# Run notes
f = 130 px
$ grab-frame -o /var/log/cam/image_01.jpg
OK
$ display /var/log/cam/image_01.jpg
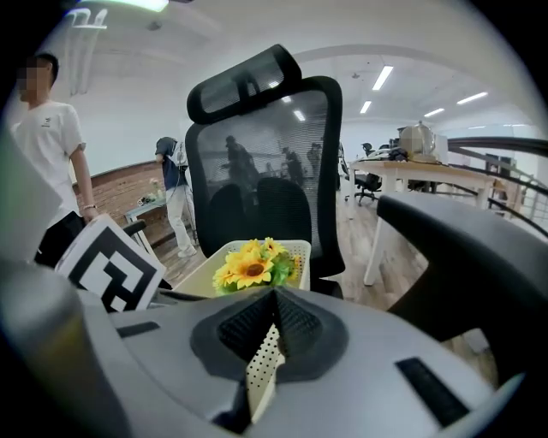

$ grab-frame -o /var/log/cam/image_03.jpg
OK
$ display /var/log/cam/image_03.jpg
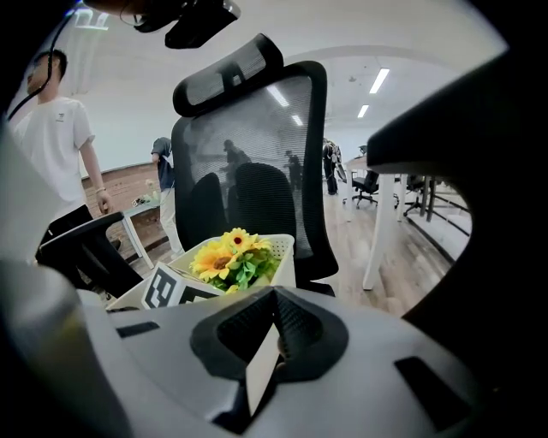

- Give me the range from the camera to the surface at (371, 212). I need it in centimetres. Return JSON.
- {"answer_cm": 178.8}
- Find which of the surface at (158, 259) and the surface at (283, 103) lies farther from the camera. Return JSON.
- {"answer": "surface at (158, 259)"}
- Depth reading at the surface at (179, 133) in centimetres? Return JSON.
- {"answer_cm": 34.6}
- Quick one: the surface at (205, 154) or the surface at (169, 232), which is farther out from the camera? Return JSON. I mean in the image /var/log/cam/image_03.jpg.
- {"answer": "surface at (169, 232)"}
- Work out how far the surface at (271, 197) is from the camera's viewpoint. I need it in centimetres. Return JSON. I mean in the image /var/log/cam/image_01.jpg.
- {"answer_cm": 33.2}
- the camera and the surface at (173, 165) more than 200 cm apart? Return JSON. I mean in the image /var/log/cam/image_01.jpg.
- {"answer": false}
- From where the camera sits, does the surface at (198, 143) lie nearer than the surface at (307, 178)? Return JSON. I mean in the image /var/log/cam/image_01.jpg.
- {"answer": false}
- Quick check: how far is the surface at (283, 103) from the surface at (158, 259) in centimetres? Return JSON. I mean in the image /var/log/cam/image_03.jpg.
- {"answer_cm": 216.4}
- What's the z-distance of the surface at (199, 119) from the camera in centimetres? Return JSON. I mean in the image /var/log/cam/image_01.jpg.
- {"answer_cm": 32.9}
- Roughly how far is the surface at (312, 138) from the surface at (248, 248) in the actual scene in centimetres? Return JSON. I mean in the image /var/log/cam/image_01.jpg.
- {"answer_cm": 30.2}
